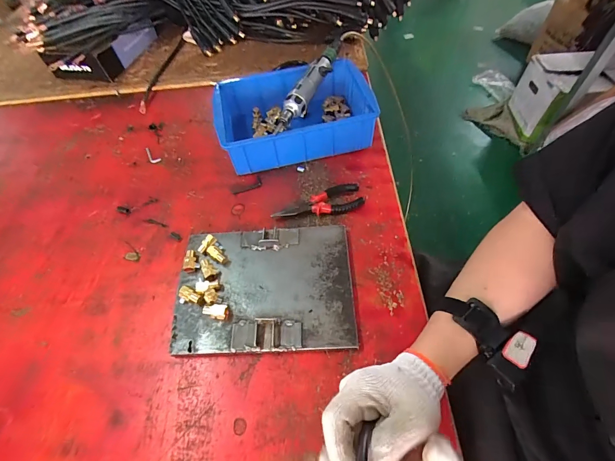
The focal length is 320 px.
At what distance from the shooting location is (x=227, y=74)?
814 millimetres

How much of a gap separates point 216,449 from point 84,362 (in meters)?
0.22

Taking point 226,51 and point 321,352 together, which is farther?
point 226,51

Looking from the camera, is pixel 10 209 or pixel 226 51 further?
pixel 226 51

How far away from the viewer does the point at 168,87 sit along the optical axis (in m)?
0.80

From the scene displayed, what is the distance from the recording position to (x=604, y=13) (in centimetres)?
142.3

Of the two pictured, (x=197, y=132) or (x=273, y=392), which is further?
(x=197, y=132)

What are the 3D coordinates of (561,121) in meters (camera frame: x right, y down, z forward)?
(1.061, -0.456, 1.342)

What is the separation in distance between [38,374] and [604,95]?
1827 millimetres

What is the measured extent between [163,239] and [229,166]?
0.611ft

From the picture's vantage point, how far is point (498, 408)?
0.38 m

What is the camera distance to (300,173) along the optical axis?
608mm

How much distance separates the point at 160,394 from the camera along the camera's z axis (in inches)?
16.36

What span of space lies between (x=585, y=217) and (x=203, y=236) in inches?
18.74

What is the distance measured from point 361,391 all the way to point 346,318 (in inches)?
6.00

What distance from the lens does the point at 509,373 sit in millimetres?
318

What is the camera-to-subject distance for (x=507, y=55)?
1871 mm

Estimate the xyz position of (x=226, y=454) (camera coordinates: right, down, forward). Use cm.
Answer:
(-9.4, 26.1, 37.4)

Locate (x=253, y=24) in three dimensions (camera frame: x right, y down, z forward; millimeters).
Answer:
(-146, -554, 864)

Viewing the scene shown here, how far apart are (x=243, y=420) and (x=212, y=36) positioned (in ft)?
3.01

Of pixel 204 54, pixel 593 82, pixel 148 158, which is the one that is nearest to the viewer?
pixel 148 158

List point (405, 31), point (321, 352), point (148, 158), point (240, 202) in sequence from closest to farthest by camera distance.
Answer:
point (321, 352)
point (240, 202)
point (148, 158)
point (405, 31)

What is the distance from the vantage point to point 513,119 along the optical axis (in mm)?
1621
